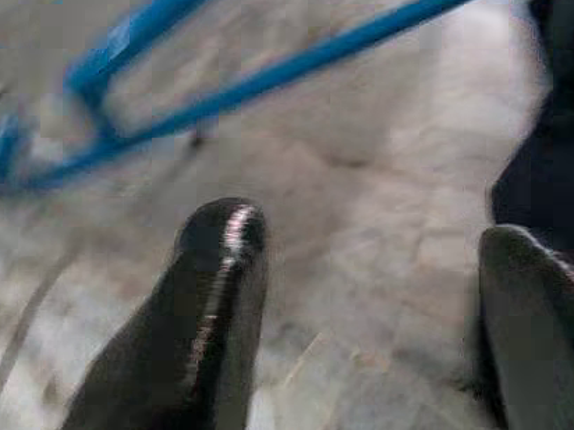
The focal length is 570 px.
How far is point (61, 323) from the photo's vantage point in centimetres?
92.0

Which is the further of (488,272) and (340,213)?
(340,213)

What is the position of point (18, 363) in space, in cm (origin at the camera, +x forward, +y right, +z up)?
(89.6, -40.3, -22.5)

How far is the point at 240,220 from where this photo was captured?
0.273 ft

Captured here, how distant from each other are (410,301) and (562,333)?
77.9 centimetres

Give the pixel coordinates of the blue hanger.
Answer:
(234, 50)

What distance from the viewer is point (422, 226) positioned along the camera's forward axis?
89.1cm

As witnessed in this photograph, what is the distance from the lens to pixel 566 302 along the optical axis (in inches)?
2.65

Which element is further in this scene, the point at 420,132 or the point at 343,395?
the point at 420,132

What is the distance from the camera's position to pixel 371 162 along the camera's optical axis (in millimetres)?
984

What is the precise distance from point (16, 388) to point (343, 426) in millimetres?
489

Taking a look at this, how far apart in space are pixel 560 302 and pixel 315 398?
0.741 m

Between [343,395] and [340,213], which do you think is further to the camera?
[340,213]

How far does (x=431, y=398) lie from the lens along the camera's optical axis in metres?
0.736

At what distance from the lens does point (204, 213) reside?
89mm

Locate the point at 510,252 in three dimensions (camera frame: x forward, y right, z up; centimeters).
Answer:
(8.7, 3.5, -0.6)

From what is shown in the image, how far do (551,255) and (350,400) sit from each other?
725 millimetres

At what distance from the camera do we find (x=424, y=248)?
86.7cm
